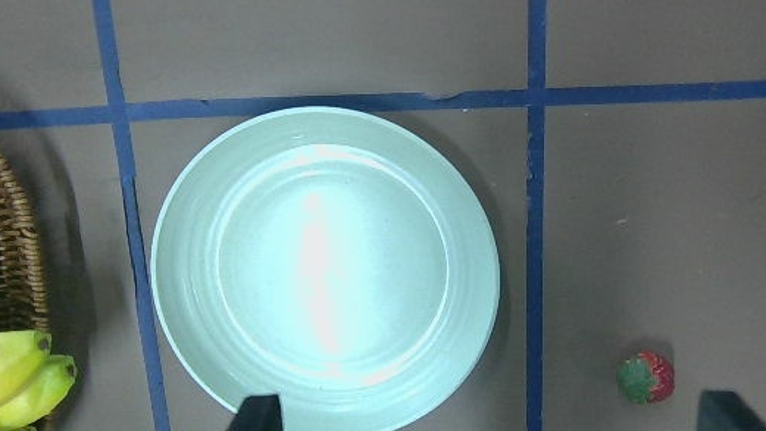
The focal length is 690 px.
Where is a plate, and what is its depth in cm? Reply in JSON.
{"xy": [325, 265], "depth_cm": 40.9}
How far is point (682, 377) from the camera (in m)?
0.430
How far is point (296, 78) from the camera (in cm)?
38.9
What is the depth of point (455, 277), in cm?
40.5
